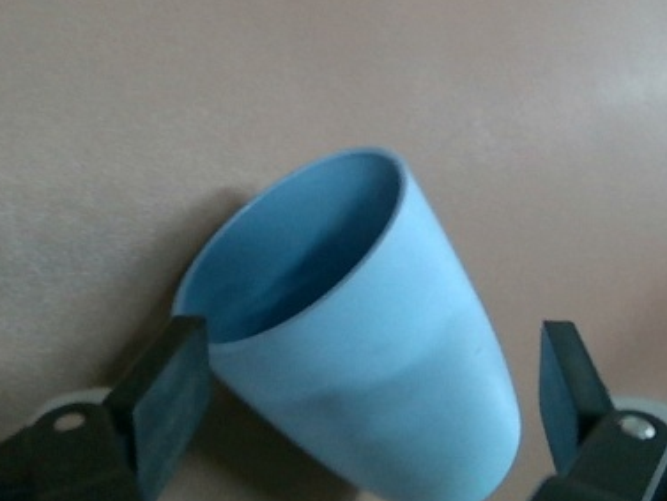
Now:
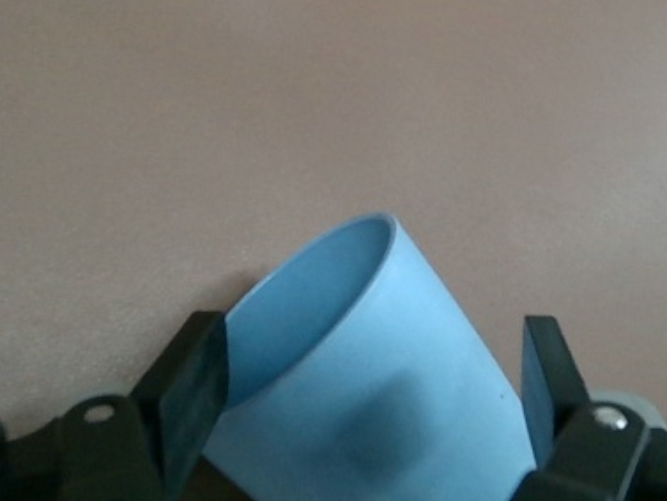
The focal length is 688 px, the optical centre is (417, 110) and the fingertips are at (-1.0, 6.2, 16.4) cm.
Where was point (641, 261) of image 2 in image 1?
[579, 184]
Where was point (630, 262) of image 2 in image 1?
[570, 185]
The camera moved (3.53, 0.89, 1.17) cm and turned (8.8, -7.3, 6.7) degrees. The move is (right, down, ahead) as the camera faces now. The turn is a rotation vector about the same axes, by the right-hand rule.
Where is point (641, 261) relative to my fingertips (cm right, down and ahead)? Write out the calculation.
Same point in image 1: (579, 184)
Lens distortion: small
Without the rotation = (579, 184) rotated by (-8.8, 7.3, -6.7) degrees = (695, 272)
Parallax in x = 695 - 641 = 54 px
Pixels from centre = 695 - 417 = 278 px
Depth = (focal length × move right - pixels from centre × move ahead) / parallax = (688 × 3.53 - 278 × 1.17) / 54 = (2428.64 - 325.26) / 54 = 2103.38 / 54 = 39.0 cm
Right of the camera = (x - centre x) × depth / focal length = (641 - 417) × 39.0 / 688 = 12.7 cm
Down from the camera = (y - centre y) × depth / focal length = (261 - 110) × 39.0 / 688 = 8.6 cm
From the fingertips = (right, down, depth) - fingertips = (12.7, 8.6, 39.0) - (-1.0, 6.2, 16.4) = (13.7, 2.4, 22.6) cm
Between the fingers? no
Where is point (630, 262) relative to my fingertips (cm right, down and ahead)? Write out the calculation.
Same point in image 1: (570, 185)
Lens distortion: small
Without the rotation = (570, 185) rotated by (-8.8, 7.3, -6.7) degrees = (686, 274)
Parallax in x = 686 - 630 = 56 px
Pixels from centre = 686 - 417 = 269 px
Depth = (focal length × move right - pixels from centre × move ahead) / parallax = (688 × 3.53 - 269 × 1.17) / 56 = (2428.64 - 314.73) / 56 = 2113.91 / 56 = 37.7 cm
Right of the camera = (x - centre x) × depth / focal length = (630 - 417) × 37.7 / 688 = 11.7 cm
Down from the camera = (y - centre y) × depth / focal length = (262 - 110) × 37.7 / 688 = 8.3 cm
From the fingertips = (right, down, depth) - fingertips = (11.7, 8.3, 37.7) - (-1.0, 6.2, 16.4) = (12.7, 2.1, 21.3) cm
Between the fingers? no
